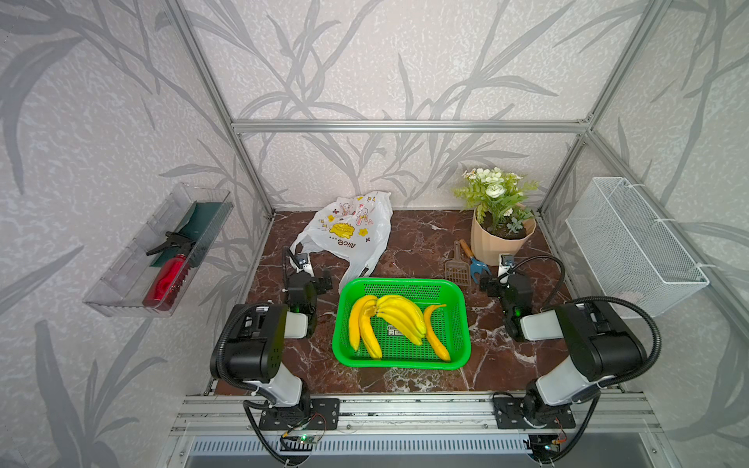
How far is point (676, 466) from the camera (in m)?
0.690
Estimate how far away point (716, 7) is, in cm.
60.8
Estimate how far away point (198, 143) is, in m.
0.835
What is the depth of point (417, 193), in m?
1.214
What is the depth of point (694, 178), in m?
0.652
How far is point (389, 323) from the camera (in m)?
0.882
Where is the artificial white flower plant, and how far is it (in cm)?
(496, 195), 86.0 cm
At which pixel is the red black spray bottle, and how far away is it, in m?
(163, 291), 0.570 m
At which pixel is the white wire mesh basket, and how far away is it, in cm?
(646, 277), 62.6 cm
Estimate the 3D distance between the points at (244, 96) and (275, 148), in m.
0.188
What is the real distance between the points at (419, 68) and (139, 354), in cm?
101.9
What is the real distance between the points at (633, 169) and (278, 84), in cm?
106.8
